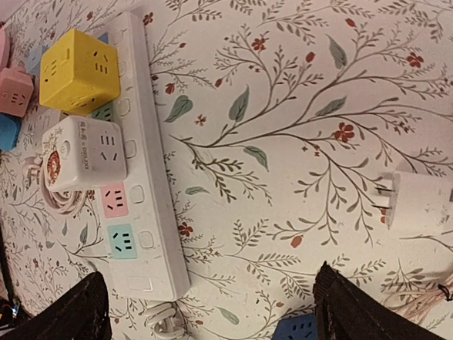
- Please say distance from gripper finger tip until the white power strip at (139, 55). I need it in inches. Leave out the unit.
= 9.1
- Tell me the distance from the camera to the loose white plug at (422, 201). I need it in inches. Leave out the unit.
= 5.3
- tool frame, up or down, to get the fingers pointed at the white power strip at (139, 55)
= up
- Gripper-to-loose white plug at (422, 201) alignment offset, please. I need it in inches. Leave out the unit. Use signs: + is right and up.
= 5.6, 0.0
